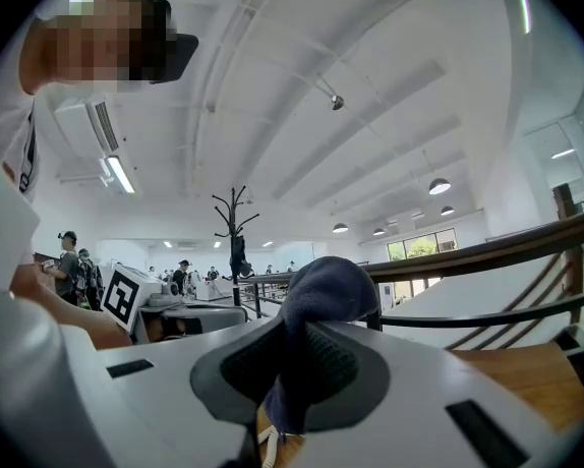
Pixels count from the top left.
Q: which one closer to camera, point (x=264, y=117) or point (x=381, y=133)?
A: point (x=264, y=117)
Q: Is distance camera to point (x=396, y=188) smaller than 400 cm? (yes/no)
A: no
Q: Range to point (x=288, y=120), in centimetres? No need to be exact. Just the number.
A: 292
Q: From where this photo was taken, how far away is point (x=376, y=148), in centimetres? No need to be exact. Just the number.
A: 391
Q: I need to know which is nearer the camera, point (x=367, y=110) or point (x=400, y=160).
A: point (x=367, y=110)
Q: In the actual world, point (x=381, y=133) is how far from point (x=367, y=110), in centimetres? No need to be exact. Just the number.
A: 83
